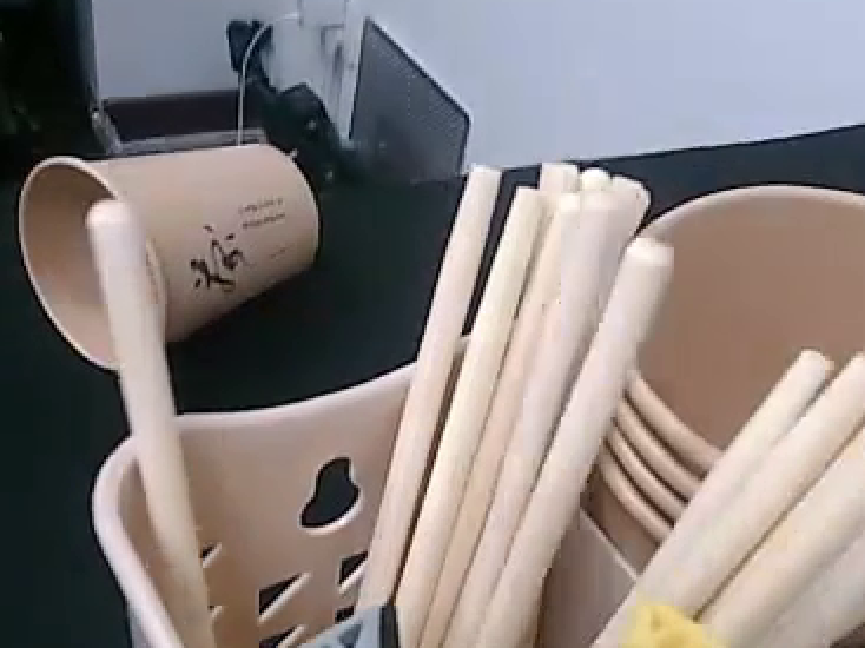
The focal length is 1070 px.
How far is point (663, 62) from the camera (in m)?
0.85
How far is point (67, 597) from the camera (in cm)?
31.2
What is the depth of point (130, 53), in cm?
143.2
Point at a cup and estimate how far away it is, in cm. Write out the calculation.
Location: (227, 217)
Edge pixels: (138, 156), (206, 321)
Apparent size = sqrt((206 - 138)^2 + (321 - 156)^2) = 178 px
Real size: about 5.8 cm
Distance = focal length * real size / apparent size = 1070 * 5.8 / 178 = 34.9 cm
